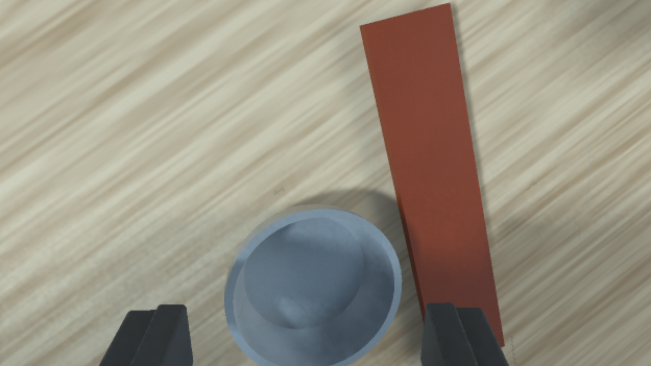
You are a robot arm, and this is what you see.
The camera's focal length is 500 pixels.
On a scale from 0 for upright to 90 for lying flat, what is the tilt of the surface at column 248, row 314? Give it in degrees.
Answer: 25°
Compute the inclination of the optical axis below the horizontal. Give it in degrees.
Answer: 70°
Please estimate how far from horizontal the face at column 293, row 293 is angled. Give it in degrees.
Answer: 0°
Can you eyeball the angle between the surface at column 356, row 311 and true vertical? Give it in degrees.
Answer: 26°
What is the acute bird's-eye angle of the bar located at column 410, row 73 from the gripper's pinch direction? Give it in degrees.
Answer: 75°
